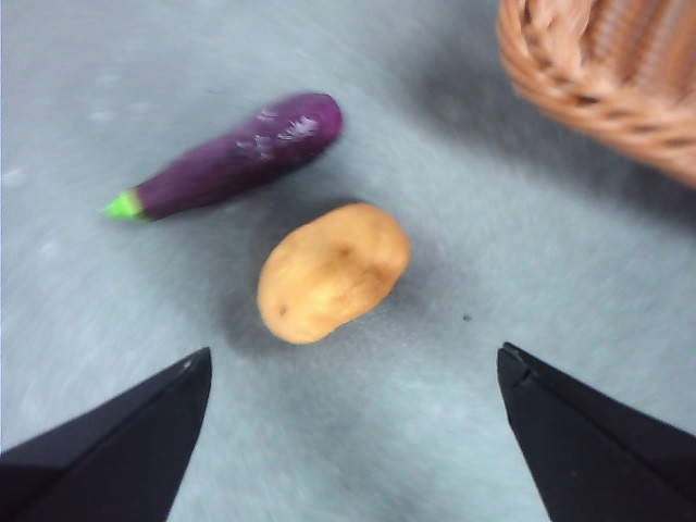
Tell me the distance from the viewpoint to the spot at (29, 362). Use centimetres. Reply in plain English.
The estimated depth of the spot at (29, 362) from the camera is 34.8 centimetres.
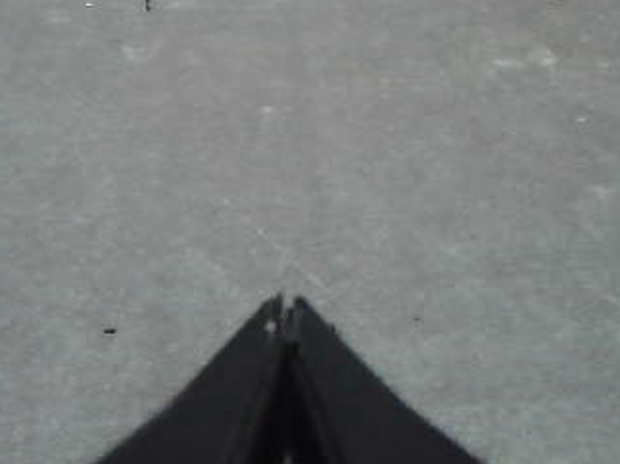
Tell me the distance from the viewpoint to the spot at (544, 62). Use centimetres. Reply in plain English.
The estimated depth of the spot at (544, 62) from the camera is 43.2 centimetres.
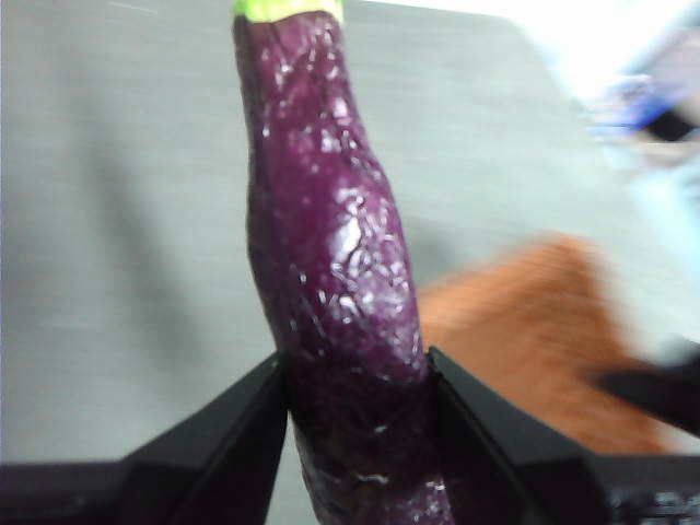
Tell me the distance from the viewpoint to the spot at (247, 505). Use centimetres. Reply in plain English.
The estimated depth of the spot at (247, 505) from the camera is 7.3 centimetres.
